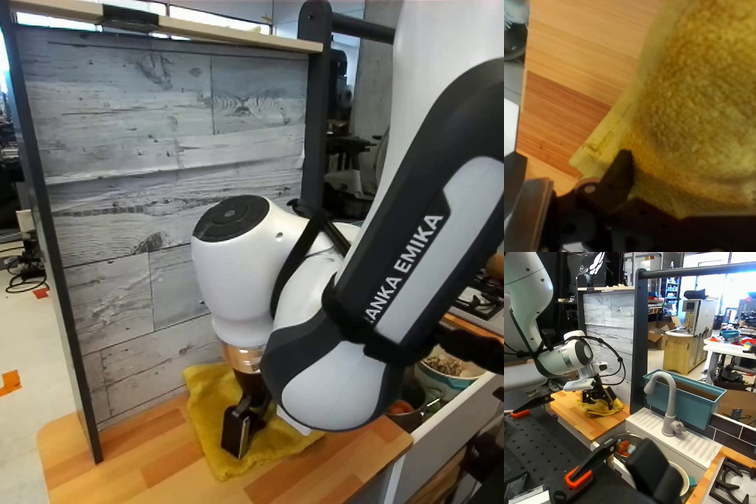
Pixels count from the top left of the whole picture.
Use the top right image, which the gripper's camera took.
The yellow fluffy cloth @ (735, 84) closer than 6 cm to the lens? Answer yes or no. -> no
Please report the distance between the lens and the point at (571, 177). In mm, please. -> approx. 185 mm
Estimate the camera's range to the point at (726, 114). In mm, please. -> approx. 111 mm
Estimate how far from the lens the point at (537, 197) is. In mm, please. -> approx. 105 mm
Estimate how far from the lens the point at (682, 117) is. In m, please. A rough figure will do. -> approx. 0.12 m
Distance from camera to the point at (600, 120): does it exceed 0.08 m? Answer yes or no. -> yes
